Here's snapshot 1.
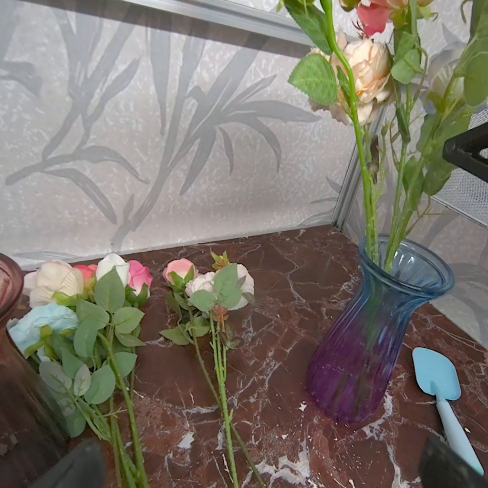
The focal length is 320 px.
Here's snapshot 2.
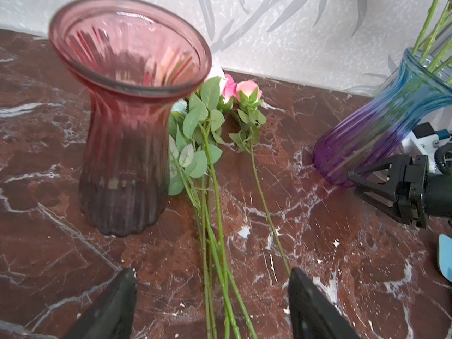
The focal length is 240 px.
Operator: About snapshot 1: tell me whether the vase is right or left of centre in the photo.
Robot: right
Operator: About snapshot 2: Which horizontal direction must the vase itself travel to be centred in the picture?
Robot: right
